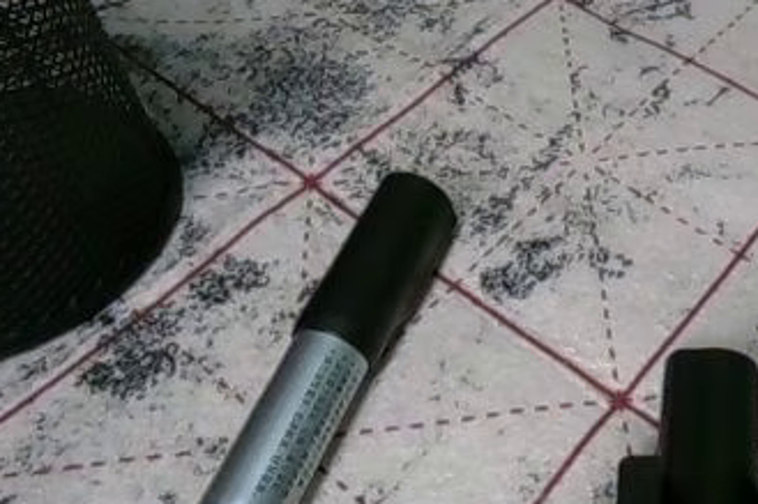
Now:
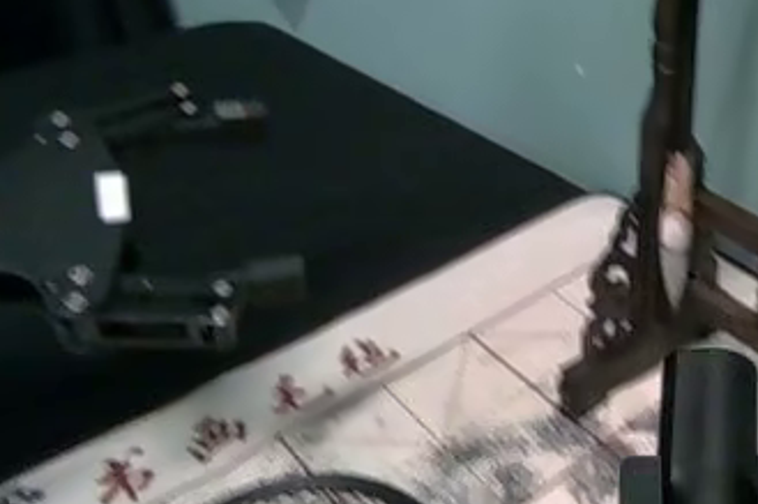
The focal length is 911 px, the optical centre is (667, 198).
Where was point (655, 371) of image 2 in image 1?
out of view
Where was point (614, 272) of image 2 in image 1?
out of view
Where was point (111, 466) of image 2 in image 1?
out of view
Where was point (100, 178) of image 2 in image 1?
out of view
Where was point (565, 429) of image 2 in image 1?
out of view
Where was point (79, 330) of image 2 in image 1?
out of view
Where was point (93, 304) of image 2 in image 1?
out of view
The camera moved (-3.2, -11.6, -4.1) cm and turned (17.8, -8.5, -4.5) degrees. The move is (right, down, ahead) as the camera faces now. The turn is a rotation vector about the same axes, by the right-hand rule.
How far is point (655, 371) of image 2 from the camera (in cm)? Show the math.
Match in image 1: out of view, so can't triangulate
Estimated depth ~ 42.3 cm
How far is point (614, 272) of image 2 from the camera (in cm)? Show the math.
Match in image 1: out of view, so can't triangulate
Estimated depth ~ 38.1 cm
